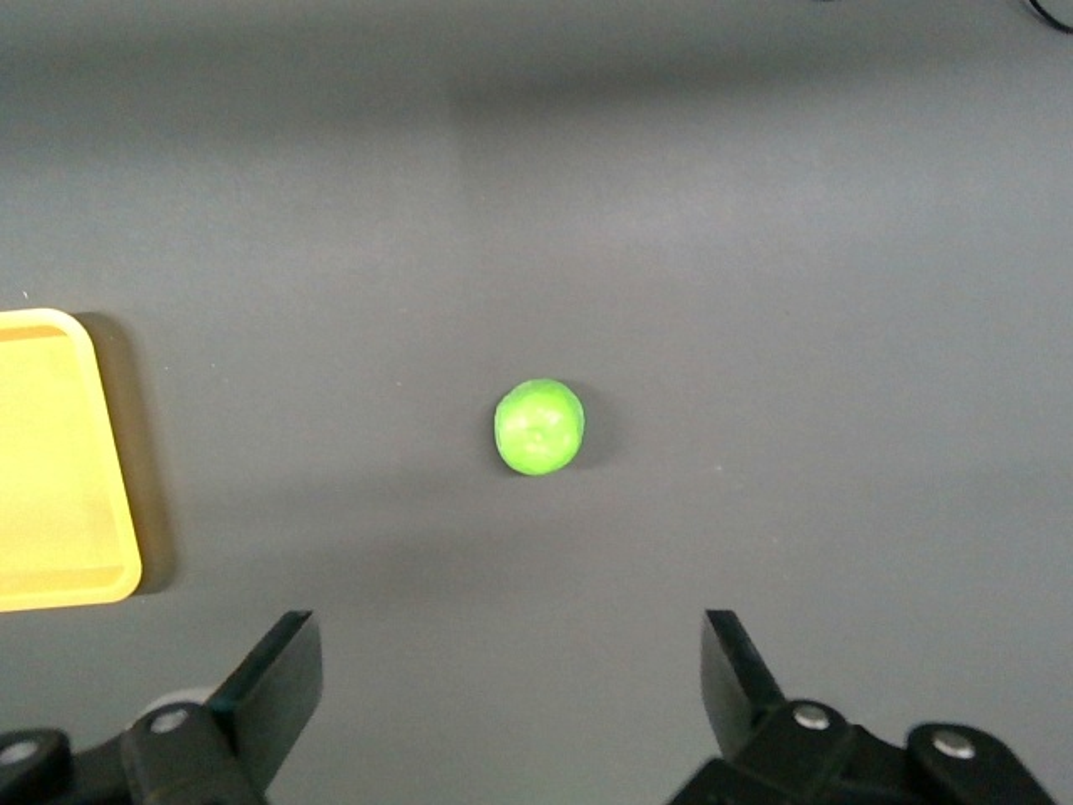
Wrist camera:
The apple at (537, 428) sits 49.6 centimeters from the camera.
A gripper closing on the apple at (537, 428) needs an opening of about 7.1 centimeters.
